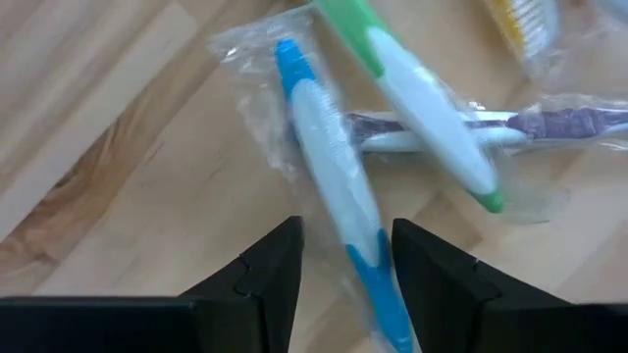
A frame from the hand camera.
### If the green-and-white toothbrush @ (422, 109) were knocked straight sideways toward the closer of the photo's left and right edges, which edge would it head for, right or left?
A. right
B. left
A

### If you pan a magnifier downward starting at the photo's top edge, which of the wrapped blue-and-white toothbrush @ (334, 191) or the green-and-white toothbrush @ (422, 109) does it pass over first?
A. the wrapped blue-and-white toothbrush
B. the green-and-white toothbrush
B

